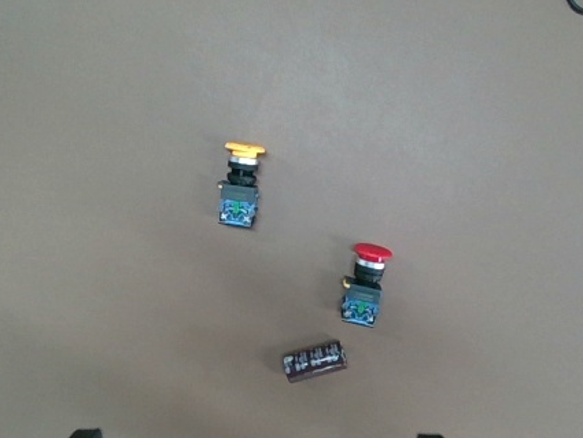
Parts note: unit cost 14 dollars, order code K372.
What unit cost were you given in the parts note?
The unit cost in the note is 14 dollars.
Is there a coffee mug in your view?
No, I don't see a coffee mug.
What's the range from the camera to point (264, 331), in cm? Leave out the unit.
55.3
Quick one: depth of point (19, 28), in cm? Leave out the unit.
54.2
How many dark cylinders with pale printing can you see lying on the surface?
Just one.
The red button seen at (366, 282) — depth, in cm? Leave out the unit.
51.9
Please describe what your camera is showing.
I'm looking at a plain greyish-brown surface with a few small electrical parts spread out near the middle. There are push buttons with mushroom-shaped caps and a dark cylinder with pale printing on its side. Small dark shapes poke in at the bottom edge, and a bit of something dark and curved shows in the top right corner.
